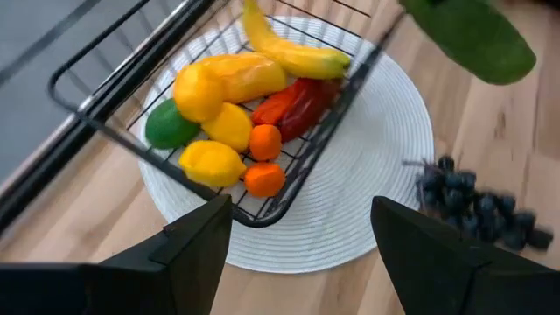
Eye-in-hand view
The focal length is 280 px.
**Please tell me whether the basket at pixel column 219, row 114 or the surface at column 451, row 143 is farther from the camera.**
The surface at column 451, row 143 is farther.

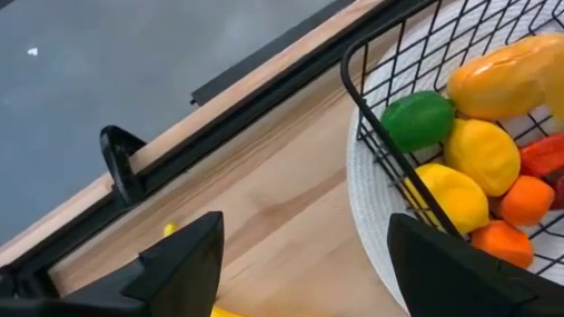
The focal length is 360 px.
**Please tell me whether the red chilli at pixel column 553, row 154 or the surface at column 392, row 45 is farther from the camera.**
The surface at column 392, row 45 is farther.

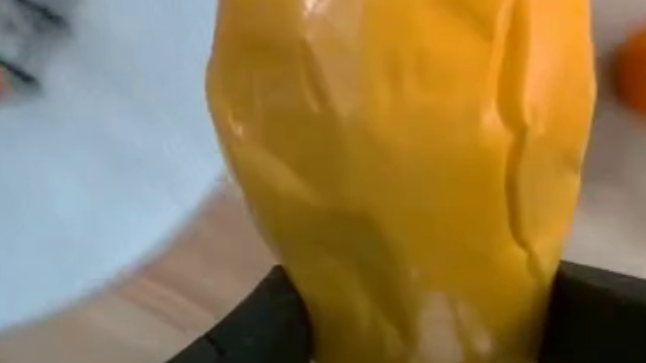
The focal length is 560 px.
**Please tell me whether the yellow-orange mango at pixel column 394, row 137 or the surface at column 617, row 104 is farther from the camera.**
The surface at column 617, row 104 is farther.

